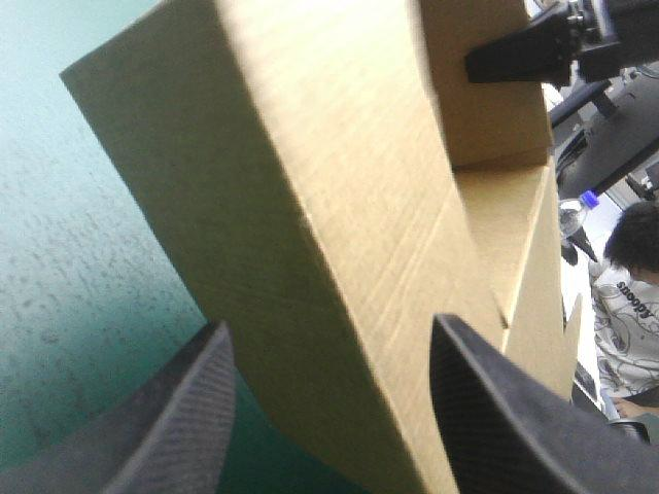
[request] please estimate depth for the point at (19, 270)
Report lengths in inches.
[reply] The depth is 12.4 in.
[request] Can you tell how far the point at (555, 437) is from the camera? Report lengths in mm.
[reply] Depth: 69 mm.
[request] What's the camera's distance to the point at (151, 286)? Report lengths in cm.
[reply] I'd estimate 36.8 cm.
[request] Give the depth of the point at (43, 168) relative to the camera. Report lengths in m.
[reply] Around 0.373 m.
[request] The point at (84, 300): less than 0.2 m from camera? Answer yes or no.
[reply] No
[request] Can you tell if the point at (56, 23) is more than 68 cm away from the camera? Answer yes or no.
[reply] No
